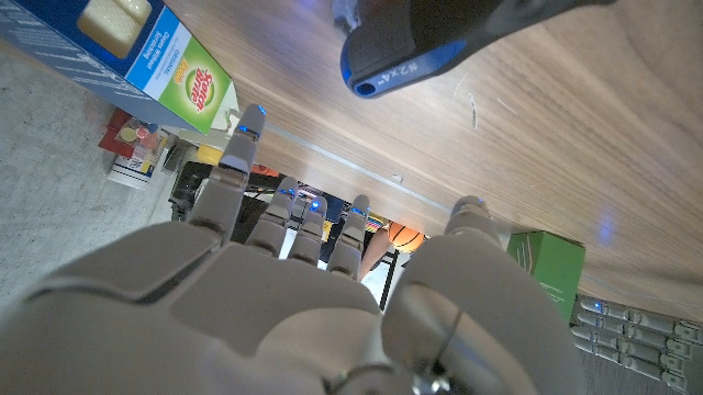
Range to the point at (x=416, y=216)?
approximately 50.3 centimeters
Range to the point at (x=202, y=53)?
approximately 19.8 centimeters
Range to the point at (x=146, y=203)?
approximately 114.3 centimeters
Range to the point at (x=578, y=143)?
approximately 15.9 centimeters
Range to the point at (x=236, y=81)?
approximately 23.4 centimeters
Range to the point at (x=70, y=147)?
approximately 63.4 centimeters
